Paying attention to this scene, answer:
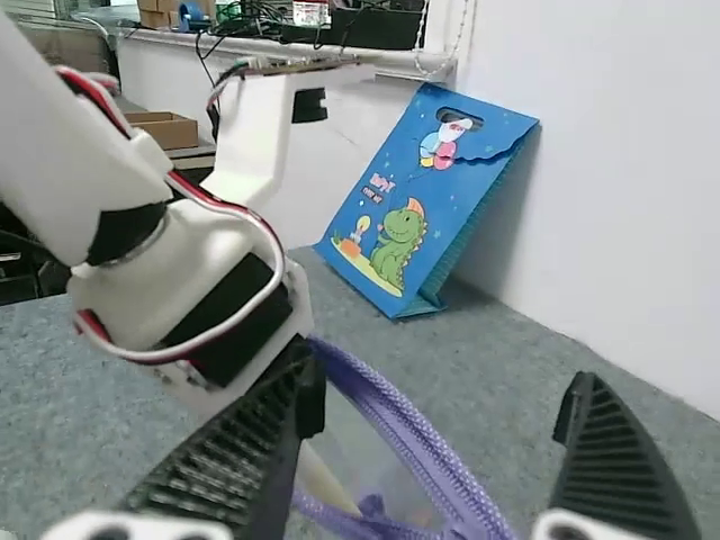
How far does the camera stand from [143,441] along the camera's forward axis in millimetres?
386

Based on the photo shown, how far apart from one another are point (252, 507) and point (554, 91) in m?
0.52

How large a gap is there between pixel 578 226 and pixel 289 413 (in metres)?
0.47

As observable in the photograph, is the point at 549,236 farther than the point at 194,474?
Yes

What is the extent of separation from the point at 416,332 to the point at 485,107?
25.8cm

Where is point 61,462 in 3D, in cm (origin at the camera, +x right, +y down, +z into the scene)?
(-22.2, 13.8, 36.4)

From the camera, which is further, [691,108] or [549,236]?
[549,236]

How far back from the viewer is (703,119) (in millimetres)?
411

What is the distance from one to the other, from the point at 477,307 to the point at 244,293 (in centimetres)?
48.0

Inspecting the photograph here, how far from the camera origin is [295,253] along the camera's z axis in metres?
0.71

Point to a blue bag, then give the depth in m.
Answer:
(433, 203), 0.574 m

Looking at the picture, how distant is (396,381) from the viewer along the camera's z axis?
46.8 cm

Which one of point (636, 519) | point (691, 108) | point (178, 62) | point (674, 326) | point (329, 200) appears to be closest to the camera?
point (636, 519)

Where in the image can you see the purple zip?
(393, 434)

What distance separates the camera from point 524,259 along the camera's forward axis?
577 millimetres

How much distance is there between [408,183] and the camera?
603 mm

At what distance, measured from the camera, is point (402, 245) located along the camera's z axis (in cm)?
58.6

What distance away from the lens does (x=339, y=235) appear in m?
0.66

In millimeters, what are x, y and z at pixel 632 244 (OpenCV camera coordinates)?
(244, -24, 477)
